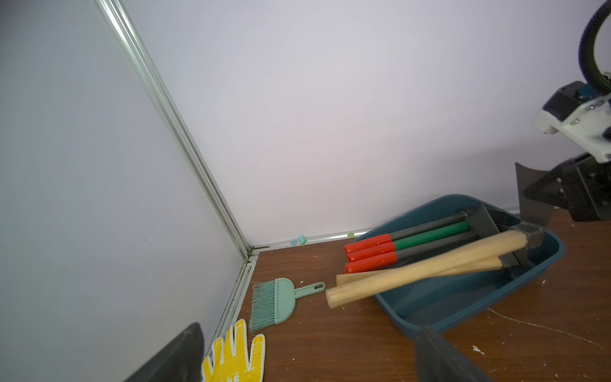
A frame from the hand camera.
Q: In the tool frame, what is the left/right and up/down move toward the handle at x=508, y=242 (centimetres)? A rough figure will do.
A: 32 cm to the right, then 11 cm down.
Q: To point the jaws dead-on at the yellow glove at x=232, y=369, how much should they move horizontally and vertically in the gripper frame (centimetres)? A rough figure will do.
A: 15 cm to the left, then 38 cm down.
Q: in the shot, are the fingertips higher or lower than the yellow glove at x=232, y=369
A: Higher.
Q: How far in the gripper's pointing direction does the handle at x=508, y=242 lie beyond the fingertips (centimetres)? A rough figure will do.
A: 22 cm.
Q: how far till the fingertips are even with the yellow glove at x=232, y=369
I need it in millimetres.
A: 185 mm.
